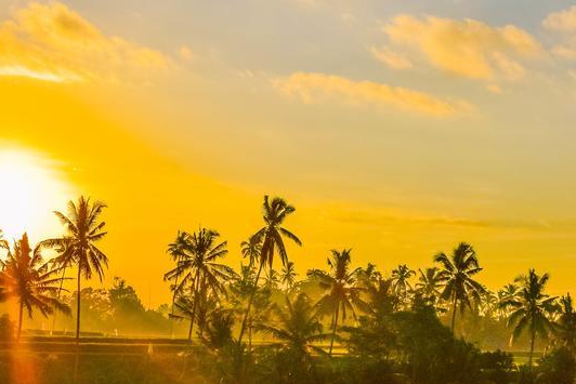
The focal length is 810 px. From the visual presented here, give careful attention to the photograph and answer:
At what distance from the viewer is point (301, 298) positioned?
68204 mm

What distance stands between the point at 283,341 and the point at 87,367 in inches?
655

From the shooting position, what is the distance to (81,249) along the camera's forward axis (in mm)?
65251

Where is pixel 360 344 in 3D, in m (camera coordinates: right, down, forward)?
(6.04, 12.83, 68.84)

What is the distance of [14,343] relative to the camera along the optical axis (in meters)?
65.3

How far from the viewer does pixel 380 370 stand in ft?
216

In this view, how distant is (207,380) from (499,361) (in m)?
26.2

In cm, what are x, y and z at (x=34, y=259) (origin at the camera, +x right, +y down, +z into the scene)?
(-2058, 544, 6581)

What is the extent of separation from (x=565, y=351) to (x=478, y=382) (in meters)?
9.35

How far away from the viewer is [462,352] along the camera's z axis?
69259 millimetres

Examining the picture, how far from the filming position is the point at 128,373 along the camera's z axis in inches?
2553

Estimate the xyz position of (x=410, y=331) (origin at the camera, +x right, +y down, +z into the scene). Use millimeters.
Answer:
(10193, 11590, 67954)

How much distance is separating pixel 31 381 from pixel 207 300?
19464 millimetres

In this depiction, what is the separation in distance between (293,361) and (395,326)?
1062 centimetres

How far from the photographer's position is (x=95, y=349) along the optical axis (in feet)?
223

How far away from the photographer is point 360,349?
68917 millimetres

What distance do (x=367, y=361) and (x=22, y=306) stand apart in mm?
28190

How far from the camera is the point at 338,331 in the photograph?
6922 centimetres
